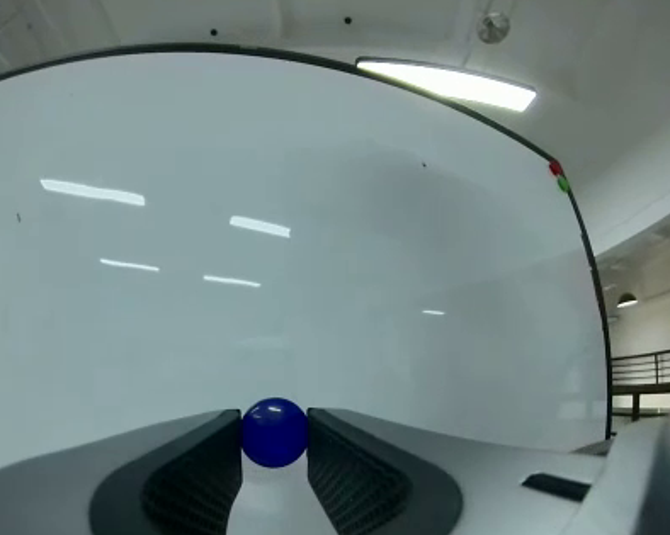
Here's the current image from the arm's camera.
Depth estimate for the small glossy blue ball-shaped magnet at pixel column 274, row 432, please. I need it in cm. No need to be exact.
9 centimeters.

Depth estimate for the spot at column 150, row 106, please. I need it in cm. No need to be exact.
19 centimeters.

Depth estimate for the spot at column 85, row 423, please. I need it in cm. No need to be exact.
10 centimeters.

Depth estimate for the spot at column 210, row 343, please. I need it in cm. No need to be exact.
15 centimeters.

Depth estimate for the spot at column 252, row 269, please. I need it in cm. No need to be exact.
18 centimeters.

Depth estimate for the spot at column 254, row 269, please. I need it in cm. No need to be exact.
18 centimeters.

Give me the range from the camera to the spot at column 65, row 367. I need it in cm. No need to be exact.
11 centimeters.

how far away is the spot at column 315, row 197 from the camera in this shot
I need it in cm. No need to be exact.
22 centimeters.

